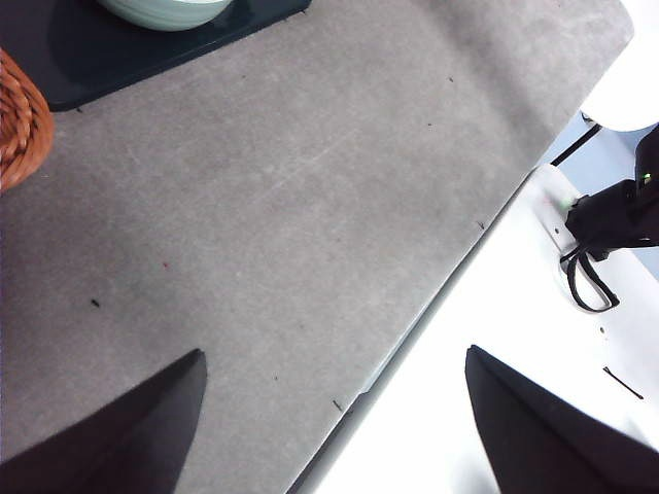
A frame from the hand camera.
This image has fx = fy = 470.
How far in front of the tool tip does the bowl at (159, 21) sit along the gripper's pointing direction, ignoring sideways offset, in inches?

9.1

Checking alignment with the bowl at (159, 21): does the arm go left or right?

left

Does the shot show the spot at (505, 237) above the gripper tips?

yes

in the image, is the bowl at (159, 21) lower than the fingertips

no

